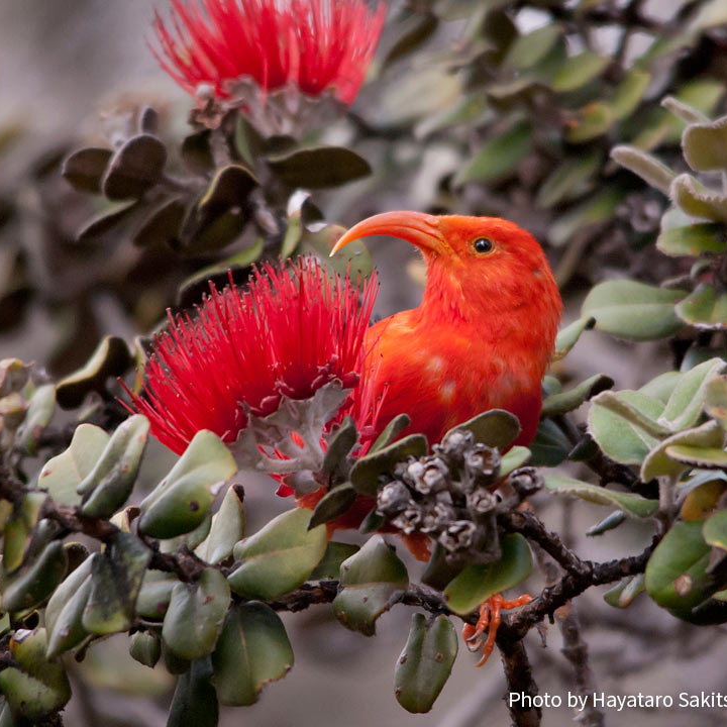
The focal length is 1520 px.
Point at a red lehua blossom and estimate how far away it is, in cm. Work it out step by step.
Pixel: (254, 351)
Endpoints: (140, 412), (377, 284)
Apparent size = sqrt((377 - 140)**2 + (412 - 284)**2) = 269 px
Actual size ~ 6.8 cm
Depth = focal length * actual size / apparent size = 1520 * 6.8 / 269 = 38.4 cm
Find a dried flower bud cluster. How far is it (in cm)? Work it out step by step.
Pixel: (455, 497)
Endpoints: (378, 502), (541, 484)
Apparent size = sqrt((541 - 378)**2 + (502 - 484)**2) = 164 px
Actual size ~ 3.9 cm
Depth = focal length * actual size / apparent size = 1520 * 3.9 / 164 = 36.1 cm
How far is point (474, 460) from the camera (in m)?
0.357
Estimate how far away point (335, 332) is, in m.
0.385
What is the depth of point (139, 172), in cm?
47.9
